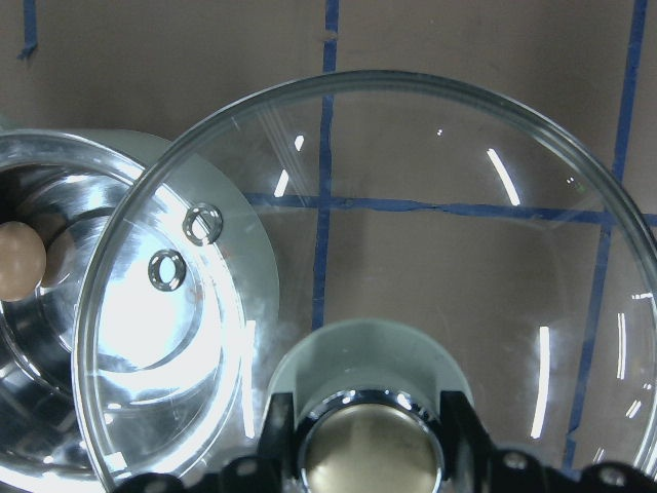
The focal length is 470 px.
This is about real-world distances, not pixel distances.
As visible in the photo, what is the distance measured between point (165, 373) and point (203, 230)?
6.78 inches

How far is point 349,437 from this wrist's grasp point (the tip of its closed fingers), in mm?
38

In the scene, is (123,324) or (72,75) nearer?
(123,324)

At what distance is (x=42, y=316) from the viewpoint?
0.377 metres

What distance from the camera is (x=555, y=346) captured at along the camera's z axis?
408 mm

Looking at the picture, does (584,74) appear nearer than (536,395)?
Yes

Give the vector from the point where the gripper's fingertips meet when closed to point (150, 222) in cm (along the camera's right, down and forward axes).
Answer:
(-8.9, -6.9, 4.1)

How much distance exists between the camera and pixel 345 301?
1.335ft

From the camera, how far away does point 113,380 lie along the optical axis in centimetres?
33.7

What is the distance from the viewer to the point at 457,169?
1.263 feet

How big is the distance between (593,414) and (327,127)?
340 mm

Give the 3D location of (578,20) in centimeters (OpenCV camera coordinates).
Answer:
(18.8, -17.2, 36.3)

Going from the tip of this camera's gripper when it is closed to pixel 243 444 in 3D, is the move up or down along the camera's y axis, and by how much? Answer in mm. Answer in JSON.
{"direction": "down", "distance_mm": 66}

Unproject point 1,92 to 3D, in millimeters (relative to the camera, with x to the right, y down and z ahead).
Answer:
(-274, -124, 387)

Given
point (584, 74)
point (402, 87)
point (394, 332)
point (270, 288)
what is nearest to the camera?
point (394, 332)

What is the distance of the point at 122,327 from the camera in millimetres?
339

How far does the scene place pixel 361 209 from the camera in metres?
0.393

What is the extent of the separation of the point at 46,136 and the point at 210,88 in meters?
0.147

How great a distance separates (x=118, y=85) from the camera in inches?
15.08

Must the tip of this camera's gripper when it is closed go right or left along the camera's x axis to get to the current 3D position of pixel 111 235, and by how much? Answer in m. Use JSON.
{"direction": "left", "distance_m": 0.100}

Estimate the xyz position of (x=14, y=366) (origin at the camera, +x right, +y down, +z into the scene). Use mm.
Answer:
(-246, 95, 363)

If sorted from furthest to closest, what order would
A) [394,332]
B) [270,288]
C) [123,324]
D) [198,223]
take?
[123,324], [270,288], [198,223], [394,332]

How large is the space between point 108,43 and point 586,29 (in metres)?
0.376

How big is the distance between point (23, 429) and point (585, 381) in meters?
0.447

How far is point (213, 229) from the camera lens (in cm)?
24.6

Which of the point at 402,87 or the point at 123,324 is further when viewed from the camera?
the point at 123,324

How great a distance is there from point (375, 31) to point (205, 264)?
0.233 m
